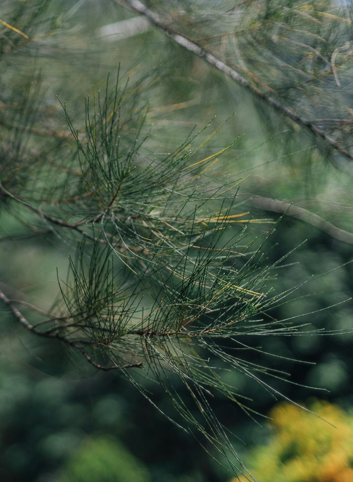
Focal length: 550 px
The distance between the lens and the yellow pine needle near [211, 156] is 595mm.
